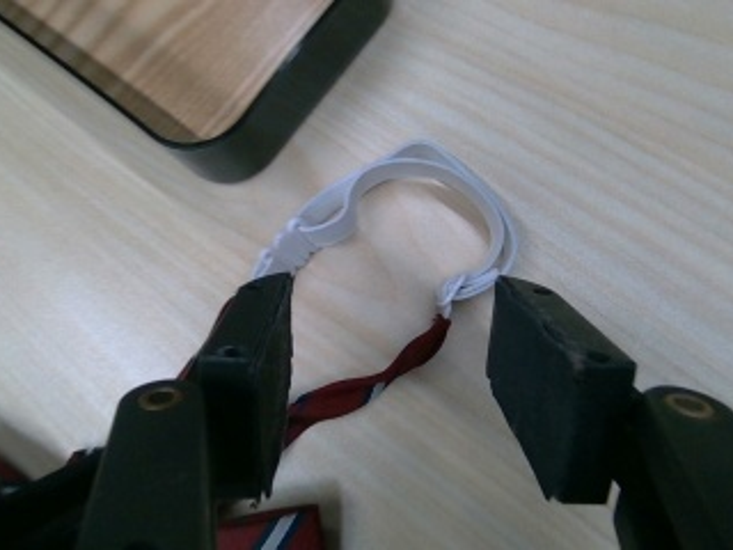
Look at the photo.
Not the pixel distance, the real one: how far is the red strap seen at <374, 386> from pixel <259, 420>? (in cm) Around 7.8 centimetres.
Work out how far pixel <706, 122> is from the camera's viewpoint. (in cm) 15.5 centimetres or so.
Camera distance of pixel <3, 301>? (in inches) About 6.5 inches.
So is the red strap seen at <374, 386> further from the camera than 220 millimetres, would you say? No.
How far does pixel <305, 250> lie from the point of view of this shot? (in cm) Roughly 15.6 centimetres from the viewpoint.
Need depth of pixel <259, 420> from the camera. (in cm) Roughly 7.2 centimetres.
